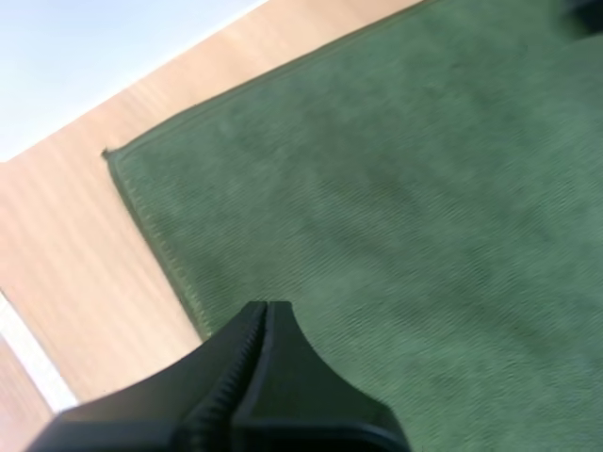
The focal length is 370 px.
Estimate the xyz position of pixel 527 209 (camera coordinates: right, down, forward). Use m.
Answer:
(0.144, -0.009, 0.239)

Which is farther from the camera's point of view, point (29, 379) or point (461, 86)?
point (461, 86)

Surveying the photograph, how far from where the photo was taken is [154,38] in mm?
237

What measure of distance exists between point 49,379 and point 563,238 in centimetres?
31.9

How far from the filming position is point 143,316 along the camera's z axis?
0.207 metres

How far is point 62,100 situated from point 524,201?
0.301 meters

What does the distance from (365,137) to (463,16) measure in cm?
12.3

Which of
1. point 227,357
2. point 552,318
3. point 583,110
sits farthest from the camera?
point 583,110

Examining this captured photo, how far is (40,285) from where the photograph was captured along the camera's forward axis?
205mm

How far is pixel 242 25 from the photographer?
0.812ft

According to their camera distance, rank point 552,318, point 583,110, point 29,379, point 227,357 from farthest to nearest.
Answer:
point 583,110
point 552,318
point 29,379
point 227,357

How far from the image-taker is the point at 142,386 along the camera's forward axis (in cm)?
6.3

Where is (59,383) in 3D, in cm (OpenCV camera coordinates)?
(-13.4, 8.7, 19.6)

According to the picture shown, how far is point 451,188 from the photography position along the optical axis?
23.7 cm

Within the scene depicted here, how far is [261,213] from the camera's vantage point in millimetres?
222

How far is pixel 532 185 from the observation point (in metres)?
0.243

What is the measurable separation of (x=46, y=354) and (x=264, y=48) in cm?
22.6

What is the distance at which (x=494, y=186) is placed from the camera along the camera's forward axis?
0.240 metres

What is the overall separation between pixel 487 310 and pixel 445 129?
0.120 meters

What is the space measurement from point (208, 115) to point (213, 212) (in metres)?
0.064

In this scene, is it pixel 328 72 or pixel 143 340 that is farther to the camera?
pixel 328 72

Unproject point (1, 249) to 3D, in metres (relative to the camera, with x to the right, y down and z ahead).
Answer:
(-0.175, 0.015, 0.207)
